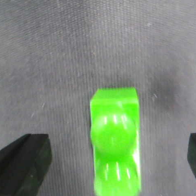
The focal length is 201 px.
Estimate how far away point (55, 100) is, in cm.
15.7
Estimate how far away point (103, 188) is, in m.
0.118
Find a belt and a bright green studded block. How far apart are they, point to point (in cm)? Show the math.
Belt: at (114, 49), depth ≈ 14.3 cm
Bright green studded block: at (115, 143), depth ≈ 11.9 cm
Gap across the image ≈ 6.0 cm
Depth gap = 14.3 - 11.9 = 2.4 cm
Straight-line distance = √(gap across the image² + depth gap²) = √(6.0² + 2.4²) = 6.5 cm
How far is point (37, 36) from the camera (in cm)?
14.6
